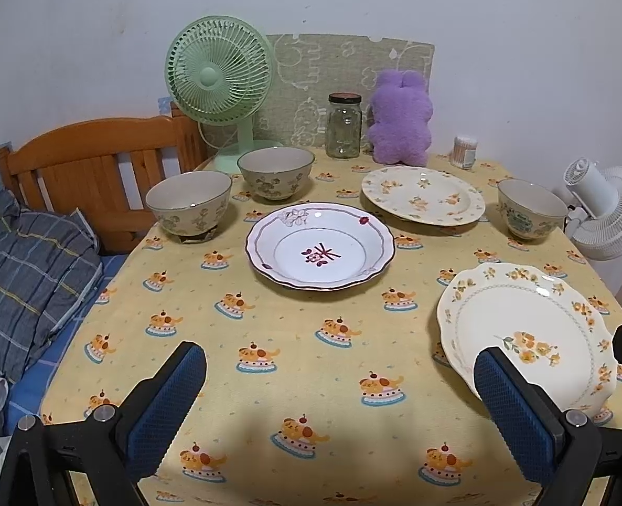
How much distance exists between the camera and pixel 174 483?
18.4 cm

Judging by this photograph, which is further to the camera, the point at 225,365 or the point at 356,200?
the point at 356,200

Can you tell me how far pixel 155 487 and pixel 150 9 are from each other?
916 mm

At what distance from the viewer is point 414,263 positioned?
0.391 m

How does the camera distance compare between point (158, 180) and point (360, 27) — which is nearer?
point (360, 27)

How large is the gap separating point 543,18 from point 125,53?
1.077 m

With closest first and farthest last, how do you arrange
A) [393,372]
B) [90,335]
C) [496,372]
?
1. [496,372]
2. [393,372]
3. [90,335]

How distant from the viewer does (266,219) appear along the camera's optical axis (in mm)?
419

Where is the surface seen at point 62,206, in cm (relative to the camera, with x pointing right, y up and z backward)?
(-87.1, 15.7, -86.9)

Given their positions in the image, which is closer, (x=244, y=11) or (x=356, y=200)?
(x=356, y=200)

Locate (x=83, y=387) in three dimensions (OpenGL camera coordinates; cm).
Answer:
(-23.0, -13.1, -24.2)

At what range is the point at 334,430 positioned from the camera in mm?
225

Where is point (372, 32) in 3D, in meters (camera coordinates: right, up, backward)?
(0.128, 0.495, -0.592)

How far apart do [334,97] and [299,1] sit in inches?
10.07

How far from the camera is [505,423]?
75 millimetres

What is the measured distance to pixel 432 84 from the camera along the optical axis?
64.6cm

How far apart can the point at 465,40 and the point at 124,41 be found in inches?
33.72

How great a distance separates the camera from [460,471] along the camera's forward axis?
0.185m

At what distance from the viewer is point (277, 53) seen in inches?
25.13

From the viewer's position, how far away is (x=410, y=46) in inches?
23.64

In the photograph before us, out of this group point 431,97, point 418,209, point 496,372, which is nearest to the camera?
point 496,372

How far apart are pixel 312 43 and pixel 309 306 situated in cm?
60.0

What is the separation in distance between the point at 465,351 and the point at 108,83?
3.259ft
